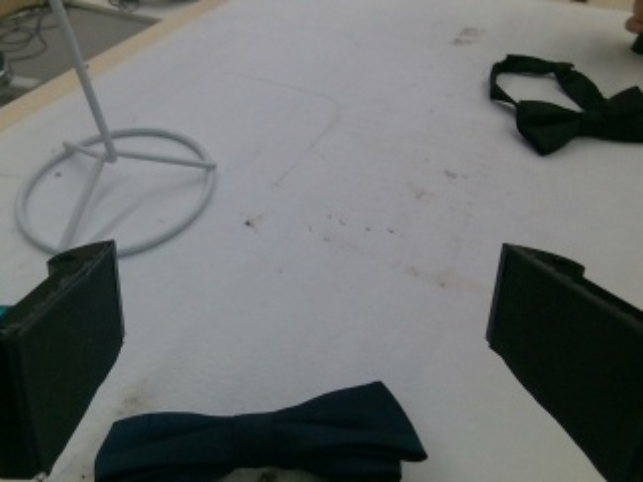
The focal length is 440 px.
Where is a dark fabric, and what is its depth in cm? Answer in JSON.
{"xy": [342, 436], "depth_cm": 15.4}
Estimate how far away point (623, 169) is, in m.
0.30
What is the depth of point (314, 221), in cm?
27.9
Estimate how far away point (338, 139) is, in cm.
33.7
